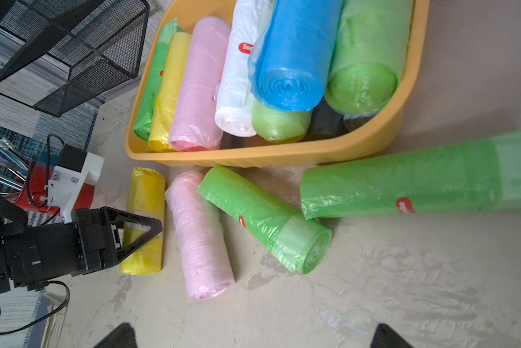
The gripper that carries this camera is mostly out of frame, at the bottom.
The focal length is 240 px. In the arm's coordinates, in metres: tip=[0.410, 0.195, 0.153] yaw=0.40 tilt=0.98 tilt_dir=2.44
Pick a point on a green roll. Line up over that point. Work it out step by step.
Green roll: pixel (297, 238)
Spot straight below the gripper: (347, 322)
Error right in the picture ≈ -0.022 m
Error up in the picture ≈ 0.060 m
Picture right, in the arm's axes = (cos(yaw), sin(yaw)) = (cos(0.40), sin(0.40)) = (0.921, 0.389)
Picture up, in the arm's axes = (-sin(yaw), cos(yaw)) = (-0.389, 0.921)
Move = error right × picture right + error up × picture up = -0.022 × (0.921, 0.389) + 0.060 × (-0.389, 0.921) = (-0.044, 0.047) m
Goal = tip + move = (0.410, 0.195) + (-0.044, 0.047) = (0.366, 0.242) m
Length of the move = √((-0.044)² + 0.047²) = 0.064 m
Lined up before moving (within 0.02 m)? 0.064 ≥ 0.02, so no
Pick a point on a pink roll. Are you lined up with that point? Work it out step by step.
Pink roll: pixel (196, 133)
Spot straight below the gripper: (347, 322)
Error right in the picture ≈ -0.101 m
Error up in the picture ≈ 0.160 m
Picture right, in the arm's axes = (cos(yaw), sin(yaw)) = (cos(0.40), sin(0.40)) = (0.921, 0.389)
Picture up, in the arm's axes = (-sin(yaw), cos(yaw)) = (-0.389, 0.921)
Move = error right × picture right + error up × picture up = -0.101 × (0.921, 0.389) + 0.160 × (-0.389, 0.921) = (-0.155, 0.108) m
Goal = tip + move = (0.410, 0.195) + (-0.155, 0.108) = (0.255, 0.303) m
Length of the move = √((-0.155)² + 0.108²) = 0.189 m
Lined up (within 0.02 m)? 0.189 ≥ 0.02, so no
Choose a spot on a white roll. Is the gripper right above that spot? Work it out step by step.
White roll: pixel (254, 5)
Spot straight below the gripper: (347, 322)
Error right in the picture ≈ -0.026 m
Error up in the picture ≈ 0.260 m
Picture right, in the arm's axes = (cos(yaw), sin(yaw)) = (cos(0.40), sin(0.40)) = (0.921, 0.389)
Picture up, in the arm's axes = (-sin(yaw), cos(yaw)) = (-0.389, 0.921)
Move = error right × picture right + error up × picture up = -0.026 × (0.921, 0.389) + 0.260 × (-0.389, 0.921) = (-0.125, 0.229) m
Goal = tip + move = (0.410, 0.195) + (-0.125, 0.229) = (0.285, 0.424) m
Length of the move = √((-0.125)² + 0.229²) = 0.261 m
Lined up (within 0.02 m)? 0.261 ≥ 0.02, so no
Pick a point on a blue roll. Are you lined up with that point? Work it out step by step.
Blue roll: pixel (294, 57)
Spot straight below the gripper: (347, 322)
Error right in the picture ≈ 0.021 m, after correcting for the viewing angle (in raw pixels, the point is left of the landing spot)
Error up in the picture ≈ 0.139 m
Picture right, in the arm's axes = (cos(yaw), sin(yaw)) = (cos(0.40), sin(0.40)) = (0.921, 0.389)
Picture up, in the arm's axes = (-sin(yaw), cos(yaw)) = (-0.389, 0.921)
Move = error right × picture right + error up × picture up = 0.021 × (0.921, 0.389) + 0.139 × (-0.389, 0.921) = (-0.035, 0.136) m
Goal = tip + move = (0.410, 0.195) + (-0.035, 0.136) = (0.375, 0.331) m
Length of the move = √((-0.035)² + 0.136²) = 0.140 m
Lined up (within 0.02 m)? 0.140 ≥ 0.02, so no
